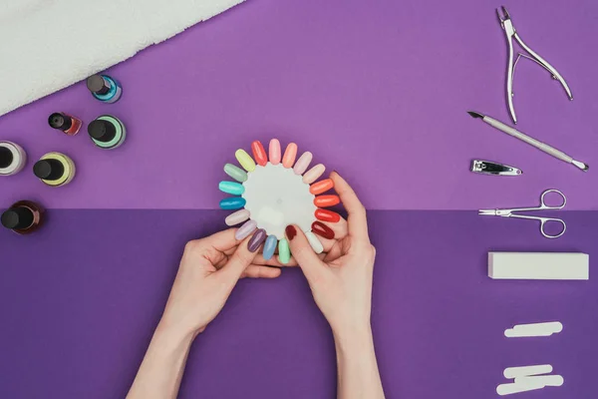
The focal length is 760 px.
### Would a ruler show the white buffer block near 539,265 as wider than 1.2 cm?
yes

### Would a ruler show the nail polish bottle near 55,169 as wider than 7 cm?
no

### Would a ruler show the turquoise nail polish bottle near 107,132 as wider than 5 cm?
no

### From the camera, how far is the nail polish bottle near 55,169? Reply in plain English.
The depth is 70.0 cm.

